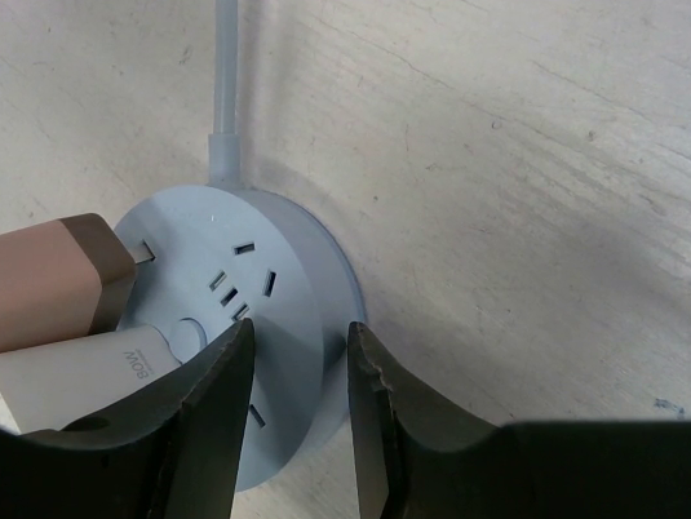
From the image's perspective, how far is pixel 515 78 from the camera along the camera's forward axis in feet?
0.470

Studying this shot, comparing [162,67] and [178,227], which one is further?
[162,67]

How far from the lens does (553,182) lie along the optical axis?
0.458ft

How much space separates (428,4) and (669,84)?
69mm

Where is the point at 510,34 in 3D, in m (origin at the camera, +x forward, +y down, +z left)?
(0.144, -0.062, -0.046)

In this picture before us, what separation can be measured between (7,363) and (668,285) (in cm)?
16.6

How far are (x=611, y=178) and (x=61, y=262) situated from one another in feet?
0.482

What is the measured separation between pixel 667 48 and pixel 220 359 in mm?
130

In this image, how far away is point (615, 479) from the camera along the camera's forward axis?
0.107ft

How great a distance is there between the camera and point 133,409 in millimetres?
80

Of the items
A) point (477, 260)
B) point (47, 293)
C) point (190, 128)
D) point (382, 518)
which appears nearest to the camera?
point (382, 518)

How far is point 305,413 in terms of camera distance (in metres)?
0.142

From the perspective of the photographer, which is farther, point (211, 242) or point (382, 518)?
point (211, 242)

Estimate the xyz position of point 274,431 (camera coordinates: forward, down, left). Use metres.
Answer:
(0.147, 0.051, 0.021)

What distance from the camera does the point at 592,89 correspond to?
0.444 ft

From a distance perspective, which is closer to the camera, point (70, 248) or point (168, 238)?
point (70, 248)

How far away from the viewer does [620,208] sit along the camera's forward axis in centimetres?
13.3

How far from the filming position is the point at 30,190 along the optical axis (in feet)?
0.788

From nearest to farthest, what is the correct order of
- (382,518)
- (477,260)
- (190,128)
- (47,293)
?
(382,518), (47,293), (477,260), (190,128)

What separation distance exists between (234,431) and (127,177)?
0.138 meters

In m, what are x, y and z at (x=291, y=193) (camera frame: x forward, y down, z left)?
(0.175, -0.023, 0.019)

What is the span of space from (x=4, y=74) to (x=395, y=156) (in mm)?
216

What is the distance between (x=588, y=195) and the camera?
0.446 feet
